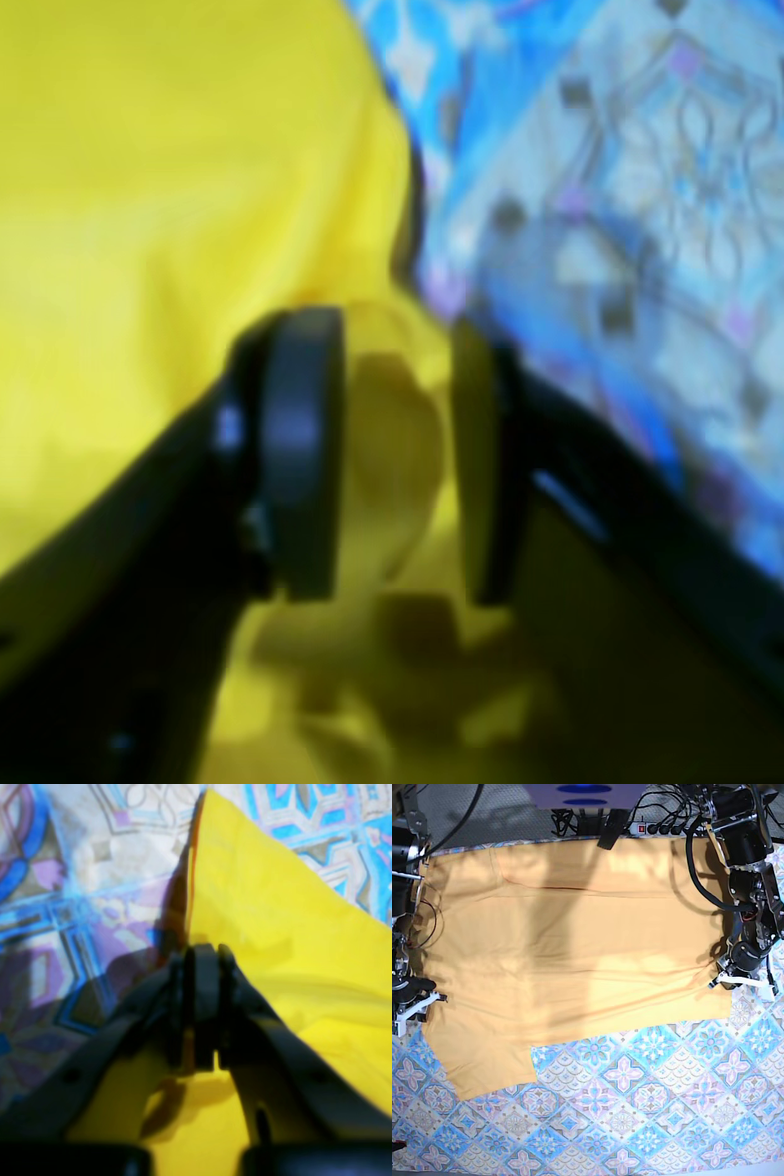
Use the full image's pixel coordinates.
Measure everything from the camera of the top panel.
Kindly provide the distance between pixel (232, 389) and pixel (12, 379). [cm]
8 cm
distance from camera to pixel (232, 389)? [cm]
9 cm
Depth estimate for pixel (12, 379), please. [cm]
15 cm
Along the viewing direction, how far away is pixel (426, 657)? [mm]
125 mm
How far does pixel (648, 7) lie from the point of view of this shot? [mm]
167 mm
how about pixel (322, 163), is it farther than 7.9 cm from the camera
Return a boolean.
true
